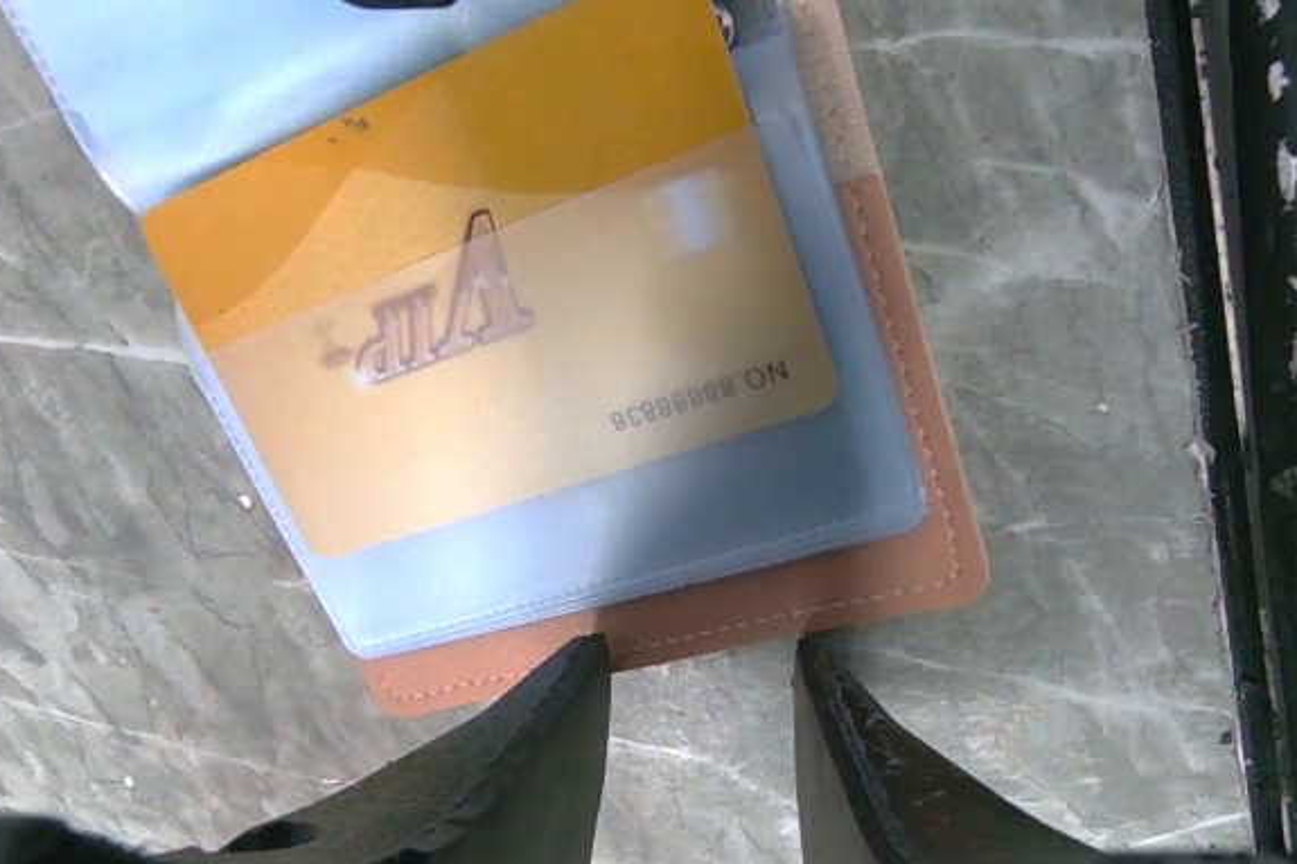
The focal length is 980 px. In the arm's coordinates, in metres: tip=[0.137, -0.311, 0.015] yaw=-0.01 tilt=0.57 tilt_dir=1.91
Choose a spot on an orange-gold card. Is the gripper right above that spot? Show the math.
Orange-gold card: at (486, 276)
Where the gripper would land: (702, 657)
Gap right in the picture ≈ -0.026 m
Gap up in the picture ≈ 0.057 m
Picture right, in the arm's axes = (cos(yaw), sin(yaw)) = (cos(-0.01), sin(-0.01)) = (1.000, -0.010)
Picture up, in the arm's axes = (-sin(yaw), cos(yaw)) = (0.010, 1.000)
Move = gap right * picture right + gap up * picture up = -0.026 * (1.000, -0.010) + 0.057 * (0.010, 1.000) = (-0.025, 0.057) m
Goal = tip + move = (0.137, -0.311) + (-0.025, 0.057) = (0.112, -0.254) m
Length of the move = sqrt((-0.025)^2 + 0.057^2) = 0.062 m
Lined up (within 0.02 m)? 0.062 >= 0.02, so no
